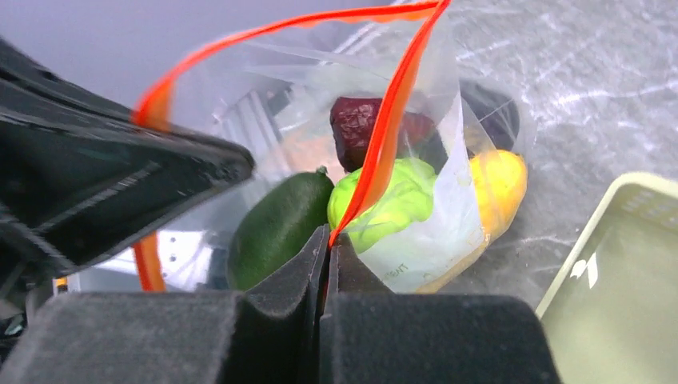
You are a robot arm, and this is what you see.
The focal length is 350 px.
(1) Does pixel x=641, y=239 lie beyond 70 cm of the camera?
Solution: No.
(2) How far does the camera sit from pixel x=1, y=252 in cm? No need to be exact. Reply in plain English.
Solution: From the lens, pixel x=1, y=252 is about 13 cm away.
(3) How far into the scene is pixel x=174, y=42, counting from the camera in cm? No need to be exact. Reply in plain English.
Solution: Looking through the camera, pixel x=174, y=42 is about 44 cm away.
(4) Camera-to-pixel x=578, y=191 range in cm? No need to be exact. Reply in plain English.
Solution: The distance between the lens and pixel x=578, y=191 is 34 cm.
